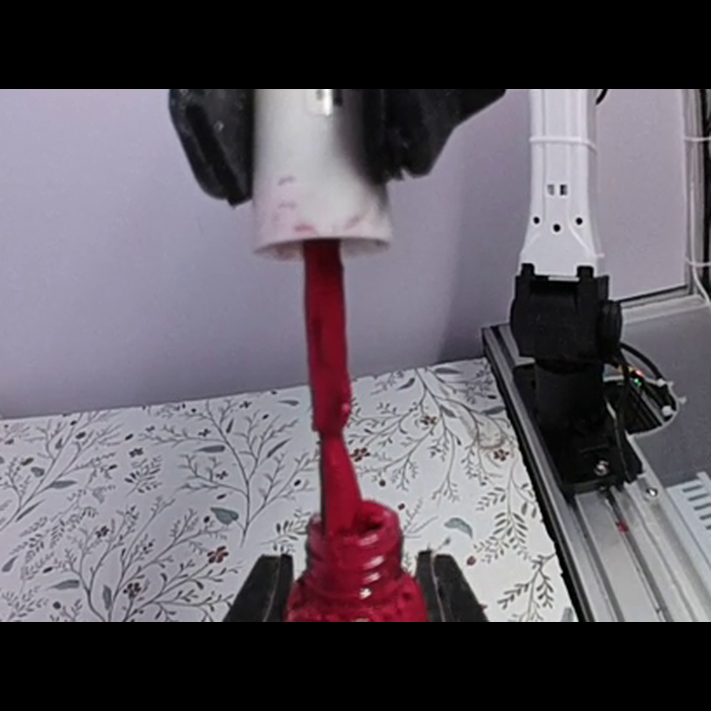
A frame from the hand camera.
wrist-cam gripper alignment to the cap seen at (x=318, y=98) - Left: 4 millimeters, up: 78 millimeters
